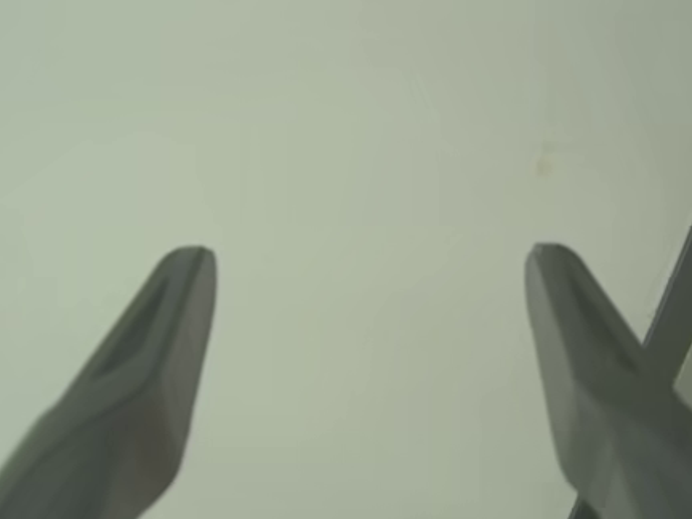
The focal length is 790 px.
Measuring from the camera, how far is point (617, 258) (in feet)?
2.312

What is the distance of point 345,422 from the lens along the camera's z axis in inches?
30.51

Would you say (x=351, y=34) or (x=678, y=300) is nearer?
(x=351, y=34)

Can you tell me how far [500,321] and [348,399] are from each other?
165mm

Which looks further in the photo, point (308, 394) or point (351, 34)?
point (308, 394)

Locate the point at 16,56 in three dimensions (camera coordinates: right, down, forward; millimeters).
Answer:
(-229, -142, 557)

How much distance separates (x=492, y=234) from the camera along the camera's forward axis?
67.7 cm

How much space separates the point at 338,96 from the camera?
0.596 m

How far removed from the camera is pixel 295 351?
0.723 meters

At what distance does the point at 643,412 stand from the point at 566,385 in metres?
0.011

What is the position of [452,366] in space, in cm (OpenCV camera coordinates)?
(10.2, 10.2, 75.2)

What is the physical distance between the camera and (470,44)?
584mm

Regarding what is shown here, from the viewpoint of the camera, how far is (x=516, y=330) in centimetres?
73.7

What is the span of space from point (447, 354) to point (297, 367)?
0.143m

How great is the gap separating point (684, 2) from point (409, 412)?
17.58 inches

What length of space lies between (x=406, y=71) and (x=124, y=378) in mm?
530

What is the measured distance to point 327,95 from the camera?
59.5 cm

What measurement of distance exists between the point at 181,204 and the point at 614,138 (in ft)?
1.176

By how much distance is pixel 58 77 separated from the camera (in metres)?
0.567

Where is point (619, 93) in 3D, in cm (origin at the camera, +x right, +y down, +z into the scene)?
(22.0, -13.5, 61.9)
